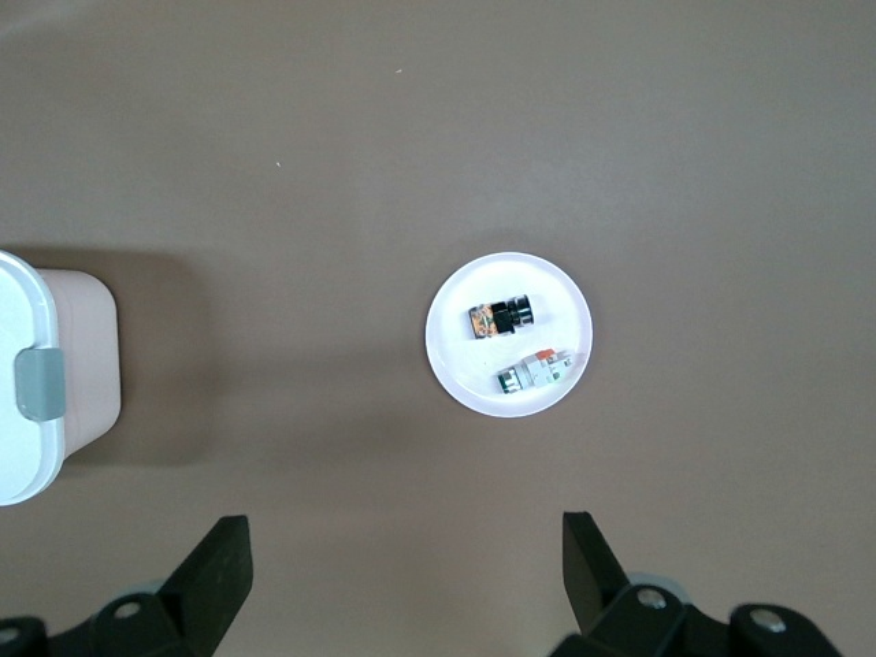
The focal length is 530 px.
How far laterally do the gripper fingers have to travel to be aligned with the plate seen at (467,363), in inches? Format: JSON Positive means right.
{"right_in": 1.8}

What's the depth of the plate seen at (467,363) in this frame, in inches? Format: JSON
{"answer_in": 23.9}

